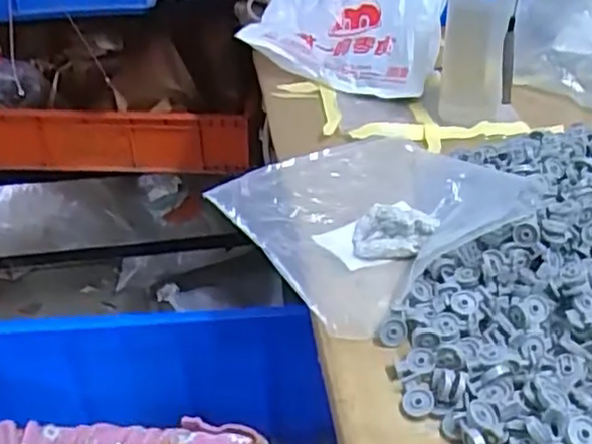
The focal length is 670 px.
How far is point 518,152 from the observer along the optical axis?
23.40 inches

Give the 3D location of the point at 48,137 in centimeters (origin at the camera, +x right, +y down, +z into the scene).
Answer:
(-44.3, -15.4, 127.7)

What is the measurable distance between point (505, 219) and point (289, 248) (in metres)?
0.168

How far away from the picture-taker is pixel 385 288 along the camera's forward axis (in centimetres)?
51.0

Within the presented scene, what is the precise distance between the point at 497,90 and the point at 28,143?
0.921 m

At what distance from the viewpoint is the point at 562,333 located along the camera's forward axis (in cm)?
44.8

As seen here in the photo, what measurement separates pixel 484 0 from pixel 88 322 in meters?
0.554

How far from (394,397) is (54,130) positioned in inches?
39.33

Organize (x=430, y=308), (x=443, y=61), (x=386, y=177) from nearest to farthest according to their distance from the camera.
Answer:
(x=430, y=308) < (x=386, y=177) < (x=443, y=61)

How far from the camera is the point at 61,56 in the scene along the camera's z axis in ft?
4.829

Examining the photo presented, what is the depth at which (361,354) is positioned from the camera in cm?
46.0

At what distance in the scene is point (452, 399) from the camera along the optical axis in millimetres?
409

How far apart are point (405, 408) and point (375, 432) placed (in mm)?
24

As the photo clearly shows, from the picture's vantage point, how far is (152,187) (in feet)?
5.352

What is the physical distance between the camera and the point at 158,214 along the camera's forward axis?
1.624 metres

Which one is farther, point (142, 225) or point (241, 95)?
point (142, 225)

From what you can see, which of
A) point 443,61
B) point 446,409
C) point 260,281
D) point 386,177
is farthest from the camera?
point 260,281

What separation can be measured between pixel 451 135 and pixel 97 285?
1186mm

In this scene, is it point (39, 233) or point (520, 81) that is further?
point (39, 233)

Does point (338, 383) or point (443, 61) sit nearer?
point (338, 383)

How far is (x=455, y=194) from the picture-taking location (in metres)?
0.543

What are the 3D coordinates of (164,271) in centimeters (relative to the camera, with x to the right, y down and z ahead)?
(-29.6, 11.3, 157.8)

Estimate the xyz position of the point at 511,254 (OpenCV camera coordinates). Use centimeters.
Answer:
(16.0, 2.4, 48.7)
